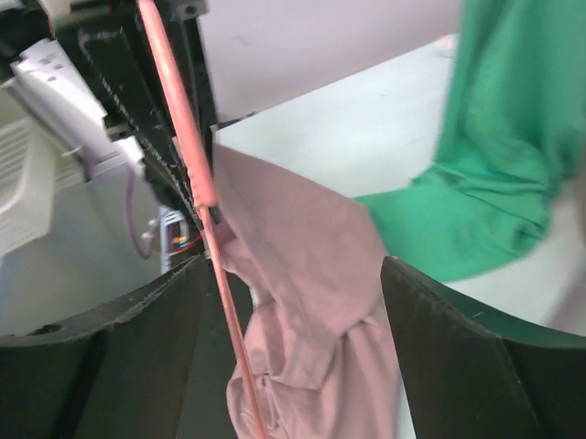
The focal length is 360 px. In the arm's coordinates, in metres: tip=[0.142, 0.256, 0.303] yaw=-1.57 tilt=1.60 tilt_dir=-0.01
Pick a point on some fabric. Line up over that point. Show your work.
Fabric: at (471, 215)
Going straight down, the gripper lands at: (368, 414)
Offset right in the picture ≈ 0.149 m
Offset up in the picture ≈ 0.191 m
Picture right, in the arm's axes = (cos(yaw), sin(yaw)) = (cos(-1.57), sin(-1.57)) = (0.001, -1.000)
Picture up, in the arm's axes = (-sin(yaw), cos(yaw)) = (1.000, 0.001)
Move = offset right × picture right + offset up × picture up = 0.149 × (0.001, -1.000) + 0.191 × (1.000, 0.001) = (0.191, -0.149) m
Target = tip + move = (0.142, 0.256) + (0.191, -0.149) = (0.333, 0.107) m
Length of the move = √(0.191² + (-0.149)²) = 0.242 m
Lined up before moving (within 0.02 m)? 0.242 ≥ 0.02, so no
